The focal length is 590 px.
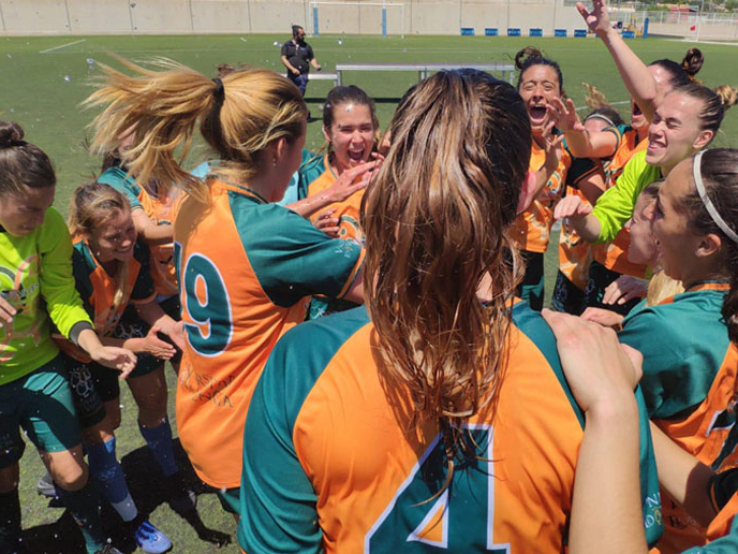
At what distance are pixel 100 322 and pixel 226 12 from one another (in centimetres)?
4356

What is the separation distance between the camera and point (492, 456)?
1054mm

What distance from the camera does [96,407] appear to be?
2.85m

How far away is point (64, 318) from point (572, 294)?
3.06 meters

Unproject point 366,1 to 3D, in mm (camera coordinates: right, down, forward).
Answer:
(-205, -21023, 45125)

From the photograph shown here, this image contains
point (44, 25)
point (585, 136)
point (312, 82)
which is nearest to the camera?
point (585, 136)

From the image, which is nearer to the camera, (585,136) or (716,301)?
(716,301)

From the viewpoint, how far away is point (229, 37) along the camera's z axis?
120ft

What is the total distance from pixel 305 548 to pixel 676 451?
0.97 m

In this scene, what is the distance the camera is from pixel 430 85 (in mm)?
1033

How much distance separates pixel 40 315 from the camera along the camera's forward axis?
103 inches

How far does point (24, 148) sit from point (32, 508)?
191 centimetres

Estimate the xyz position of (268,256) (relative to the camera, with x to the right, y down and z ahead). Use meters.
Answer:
(-0.30, -0.06, 1.75)

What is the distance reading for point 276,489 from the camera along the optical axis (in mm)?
1083

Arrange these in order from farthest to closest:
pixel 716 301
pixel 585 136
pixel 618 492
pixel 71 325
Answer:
1. pixel 585 136
2. pixel 71 325
3. pixel 716 301
4. pixel 618 492

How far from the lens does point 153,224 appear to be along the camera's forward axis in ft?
10.5

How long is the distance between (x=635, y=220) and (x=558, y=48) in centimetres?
3144

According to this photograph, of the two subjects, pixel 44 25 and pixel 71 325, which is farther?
pixel 44 25

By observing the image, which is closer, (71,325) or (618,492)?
(618,492)

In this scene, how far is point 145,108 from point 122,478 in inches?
76.0

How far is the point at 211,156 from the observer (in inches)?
80.6

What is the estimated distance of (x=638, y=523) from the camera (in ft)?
3.26

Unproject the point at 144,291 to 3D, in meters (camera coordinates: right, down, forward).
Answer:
(-1.19, 0.08, 3.12)
